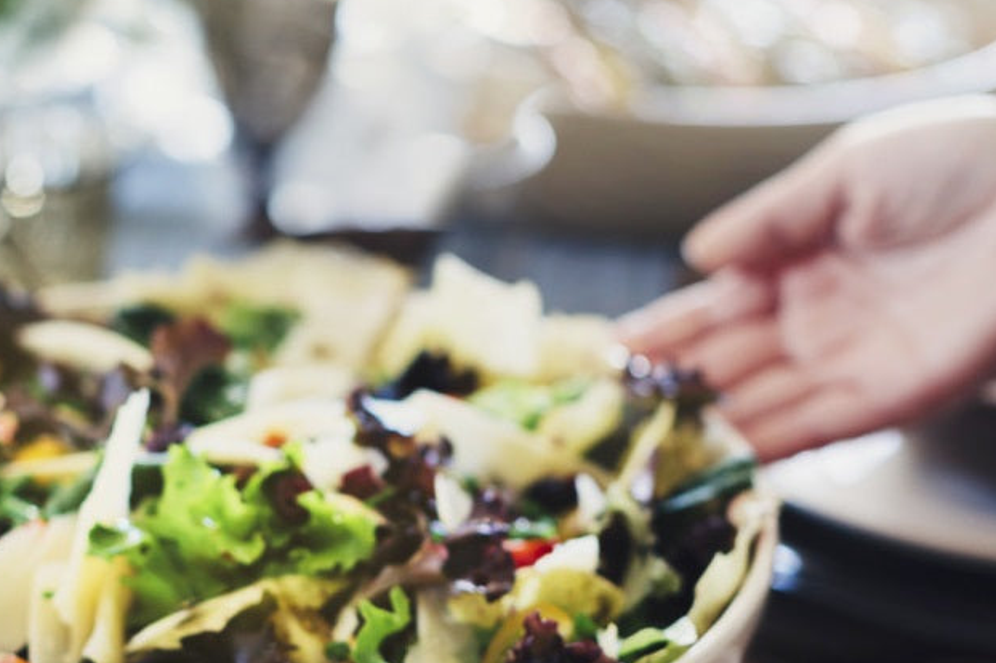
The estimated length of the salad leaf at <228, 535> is 8.0 centimetres.
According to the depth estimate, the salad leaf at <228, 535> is 62.1 centimetres from the camera.
